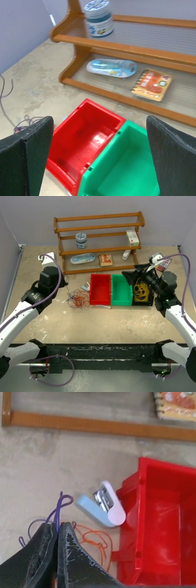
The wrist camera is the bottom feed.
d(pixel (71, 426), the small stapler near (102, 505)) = 12.2 cm
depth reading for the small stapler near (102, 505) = 39.7 cm
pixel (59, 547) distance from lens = 10.6 cm
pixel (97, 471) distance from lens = 42.8 cm
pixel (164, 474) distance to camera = 39.4 cm
